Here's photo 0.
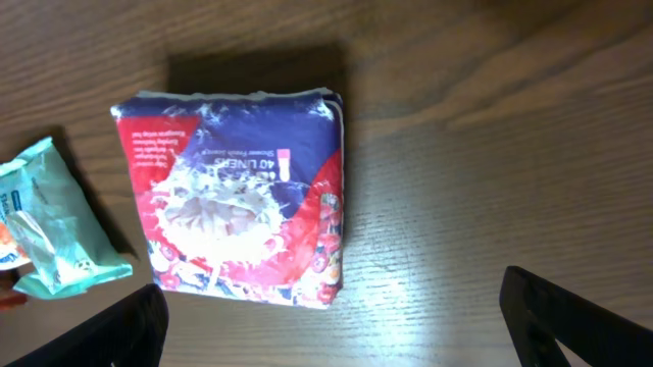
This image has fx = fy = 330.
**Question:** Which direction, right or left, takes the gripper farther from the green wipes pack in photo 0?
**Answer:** right

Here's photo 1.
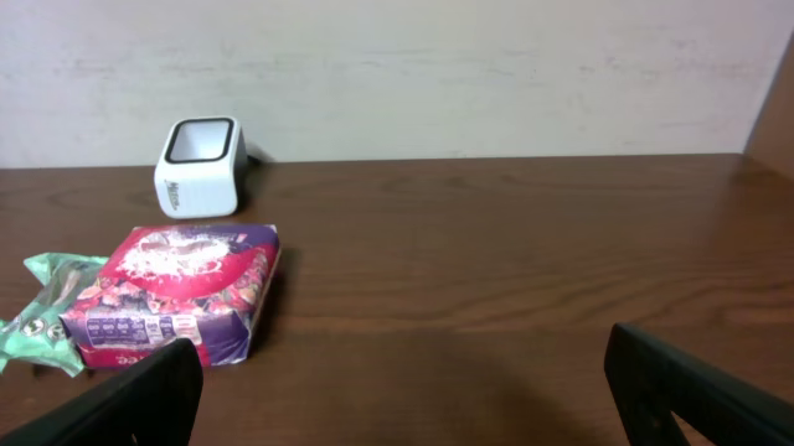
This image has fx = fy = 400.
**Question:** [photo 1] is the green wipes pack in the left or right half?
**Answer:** left

